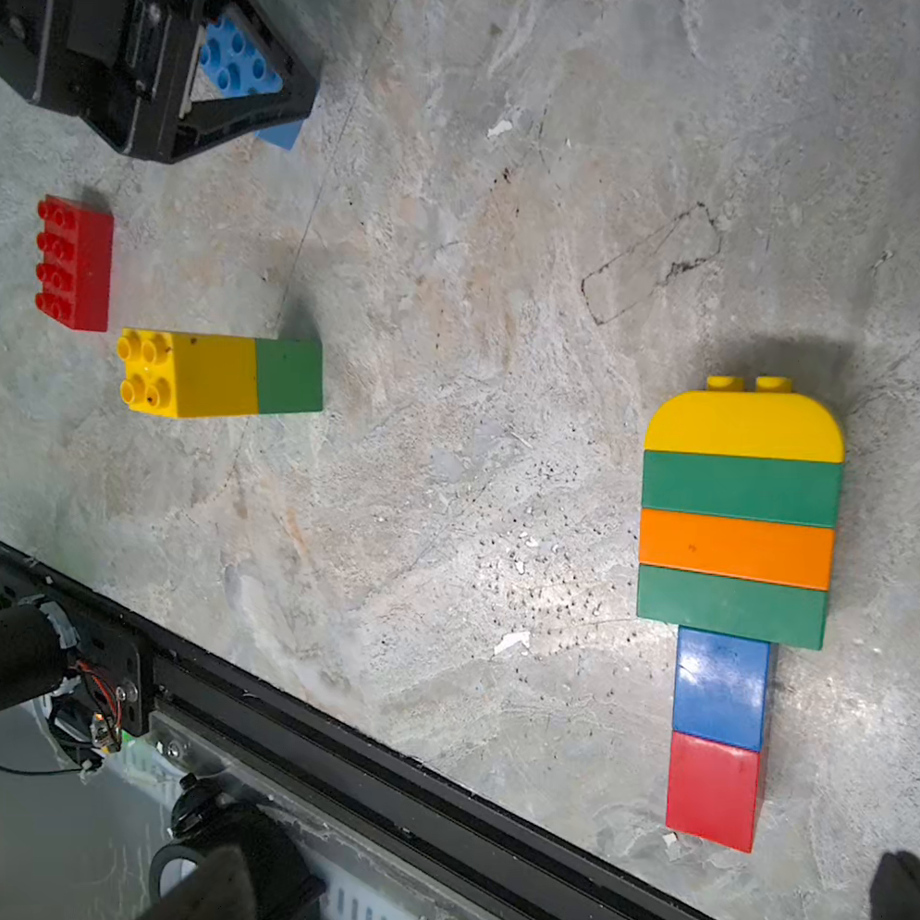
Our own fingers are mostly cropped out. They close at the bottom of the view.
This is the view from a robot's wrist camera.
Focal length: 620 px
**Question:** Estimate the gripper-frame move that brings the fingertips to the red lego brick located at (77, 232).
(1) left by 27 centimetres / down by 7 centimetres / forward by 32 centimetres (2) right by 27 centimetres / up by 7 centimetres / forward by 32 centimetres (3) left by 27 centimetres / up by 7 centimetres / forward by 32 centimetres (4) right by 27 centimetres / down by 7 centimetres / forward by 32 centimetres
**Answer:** (3)

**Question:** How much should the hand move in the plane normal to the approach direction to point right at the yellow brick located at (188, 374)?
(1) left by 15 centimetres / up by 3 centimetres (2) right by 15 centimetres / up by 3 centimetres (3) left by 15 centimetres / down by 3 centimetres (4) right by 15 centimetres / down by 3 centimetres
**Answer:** (1)

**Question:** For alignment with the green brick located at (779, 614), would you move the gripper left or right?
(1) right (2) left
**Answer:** (1)

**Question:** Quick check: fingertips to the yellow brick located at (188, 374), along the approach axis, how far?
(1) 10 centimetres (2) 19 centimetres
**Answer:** (2)

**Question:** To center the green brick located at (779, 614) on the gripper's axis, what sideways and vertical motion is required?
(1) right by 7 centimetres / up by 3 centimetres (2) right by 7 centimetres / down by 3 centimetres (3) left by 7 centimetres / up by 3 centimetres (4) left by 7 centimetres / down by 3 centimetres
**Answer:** (2)

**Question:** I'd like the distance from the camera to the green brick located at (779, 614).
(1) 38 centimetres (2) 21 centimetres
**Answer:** (2)

